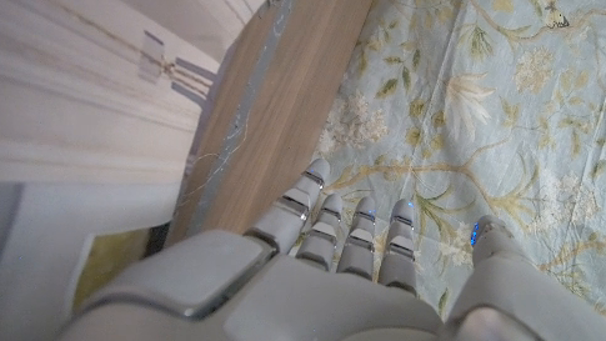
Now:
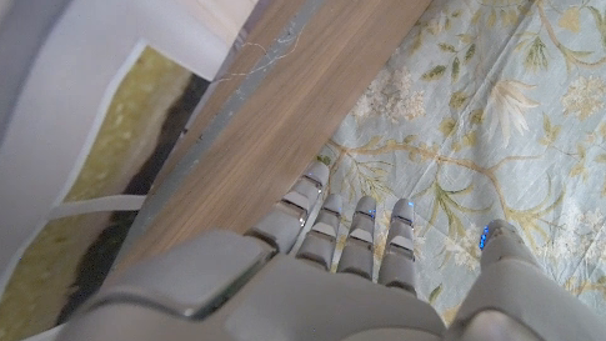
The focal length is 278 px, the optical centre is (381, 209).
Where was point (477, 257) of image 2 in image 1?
[472, 254]
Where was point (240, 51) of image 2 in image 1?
[193, 169]
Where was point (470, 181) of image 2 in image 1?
[448, 183]
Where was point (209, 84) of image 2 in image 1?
[170, 221]
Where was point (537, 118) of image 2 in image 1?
[496, 103]
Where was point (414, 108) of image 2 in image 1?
[376, 128]
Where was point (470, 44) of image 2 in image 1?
[414, 50]
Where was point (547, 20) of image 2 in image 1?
[481, 7]
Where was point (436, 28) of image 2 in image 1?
[378, 43]
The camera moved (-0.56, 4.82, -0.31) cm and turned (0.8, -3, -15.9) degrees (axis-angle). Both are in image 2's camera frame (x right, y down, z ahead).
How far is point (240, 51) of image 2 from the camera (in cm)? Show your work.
Match in image 1: (193, 169)
Lens distortion: small, but non-square pixels can throw off triangulation
Depth by eye: about 19.5 cm
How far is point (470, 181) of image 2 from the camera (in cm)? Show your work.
Match in image 1: (448, 183)
Lens distortion: small
With the camera's turn undone = (448, 183) rotated by (-0.8, 3, 15.9) degrees = (467, 208)
Disparity in y = 208 - 181 = 27 px
Pixels from centre = 208 - 209 = -1 px
Depth = (focal length * move down - pixels from centre * move ahead) / disparity = (278 * 4.82 - (-1) * (-0.31)) / 27 = (1339.96 - 0.31) / 27 = 1339.65 / 27 = 49.6 cm
